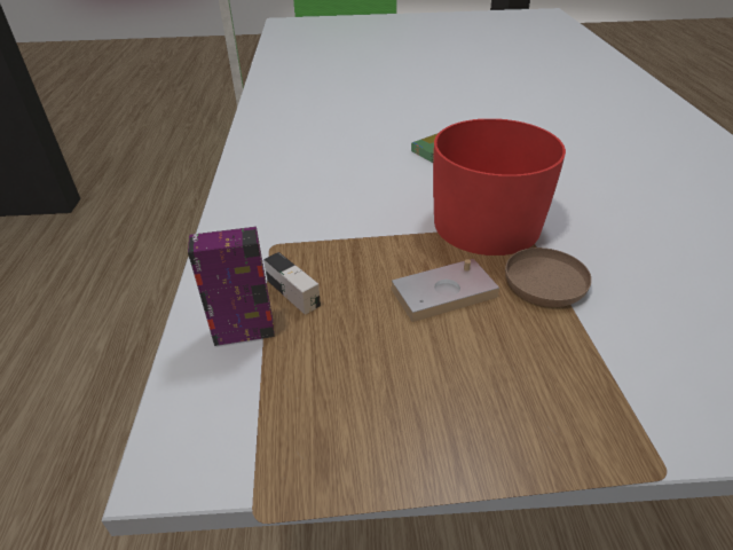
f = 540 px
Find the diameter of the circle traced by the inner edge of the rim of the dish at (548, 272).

~9.3 cm.

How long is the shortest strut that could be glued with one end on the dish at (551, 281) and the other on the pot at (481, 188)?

~1.2 cm.

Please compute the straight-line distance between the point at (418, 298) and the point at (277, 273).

~16.0 cm.

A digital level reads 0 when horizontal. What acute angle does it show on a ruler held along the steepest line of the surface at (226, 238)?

~0°.

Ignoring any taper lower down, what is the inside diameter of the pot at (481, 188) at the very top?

~15.0 cm.

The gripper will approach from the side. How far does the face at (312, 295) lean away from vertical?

~1°.

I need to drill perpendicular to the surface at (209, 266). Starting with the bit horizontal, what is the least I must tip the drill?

~0°.

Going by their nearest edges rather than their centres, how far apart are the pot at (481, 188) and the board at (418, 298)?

~2.8 cm.

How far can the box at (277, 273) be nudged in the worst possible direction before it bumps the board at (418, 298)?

~8.5 cm.

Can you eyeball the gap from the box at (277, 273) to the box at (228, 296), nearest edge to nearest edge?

~3.0 cm.

